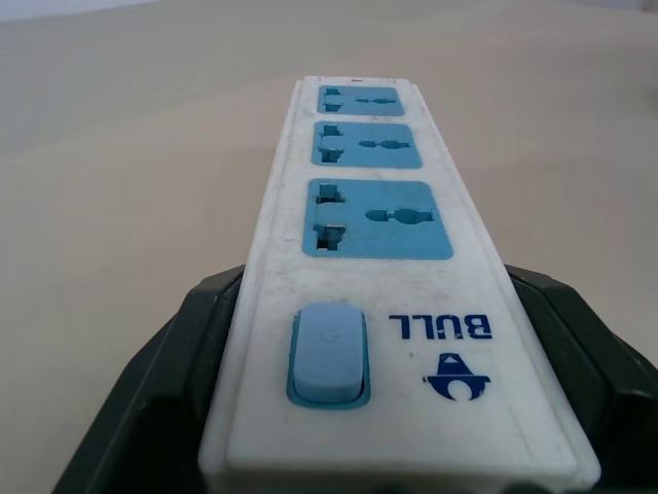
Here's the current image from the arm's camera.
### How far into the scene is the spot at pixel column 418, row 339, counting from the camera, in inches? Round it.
3 in.

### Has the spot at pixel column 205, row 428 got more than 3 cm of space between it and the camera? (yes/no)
Yes.

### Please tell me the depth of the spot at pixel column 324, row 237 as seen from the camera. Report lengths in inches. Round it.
4 in.

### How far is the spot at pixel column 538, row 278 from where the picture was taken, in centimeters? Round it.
8 cm.

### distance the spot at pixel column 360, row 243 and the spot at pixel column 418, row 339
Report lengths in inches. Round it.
1 in.

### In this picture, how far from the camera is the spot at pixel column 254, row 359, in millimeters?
66 mm.

